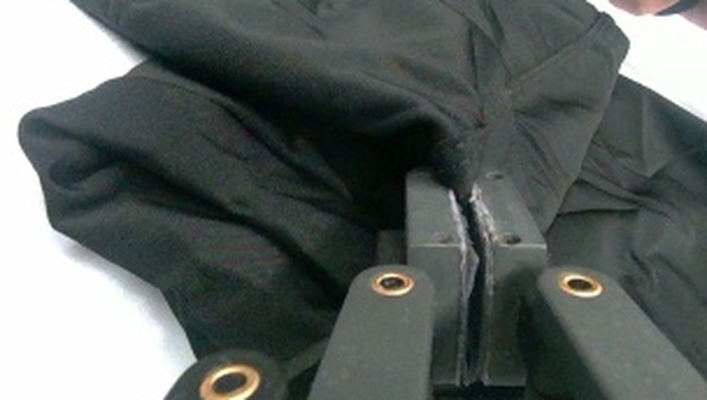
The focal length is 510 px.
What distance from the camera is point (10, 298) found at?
0.100 metres

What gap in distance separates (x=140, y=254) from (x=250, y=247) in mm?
18

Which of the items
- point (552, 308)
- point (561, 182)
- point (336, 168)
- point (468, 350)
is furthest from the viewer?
point (561, 182)

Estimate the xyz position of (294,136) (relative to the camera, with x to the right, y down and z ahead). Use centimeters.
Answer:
(-1.4, -1.5, 12.1)

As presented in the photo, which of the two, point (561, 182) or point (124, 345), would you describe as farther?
point (561, 182)

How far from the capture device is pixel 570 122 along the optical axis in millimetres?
170

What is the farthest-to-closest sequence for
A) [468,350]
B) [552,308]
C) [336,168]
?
1. [336,168]
2. [468,350]
3. [552,308]

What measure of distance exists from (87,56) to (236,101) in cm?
4.6

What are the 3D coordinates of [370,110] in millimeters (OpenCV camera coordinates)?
(4, -21, 118)

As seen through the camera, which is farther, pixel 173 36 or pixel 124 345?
pixel 173 36

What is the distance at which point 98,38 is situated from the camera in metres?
0.124

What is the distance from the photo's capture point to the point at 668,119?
211 millimetres

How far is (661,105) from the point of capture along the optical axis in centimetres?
21.3

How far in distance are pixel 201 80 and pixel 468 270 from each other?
0.079 m

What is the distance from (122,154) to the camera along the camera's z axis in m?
0.093

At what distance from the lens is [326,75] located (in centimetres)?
12.0

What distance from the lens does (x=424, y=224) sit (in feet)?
0.293

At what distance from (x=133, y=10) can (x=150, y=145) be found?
0.052m

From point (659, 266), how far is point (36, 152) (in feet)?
0.595

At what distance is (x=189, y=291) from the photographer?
9.1 cm

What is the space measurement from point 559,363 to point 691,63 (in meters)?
0.307

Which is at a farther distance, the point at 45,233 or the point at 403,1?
the point at 403,1

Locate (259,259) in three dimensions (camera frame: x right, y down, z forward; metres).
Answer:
(-0.017, 0.011, 0.097)
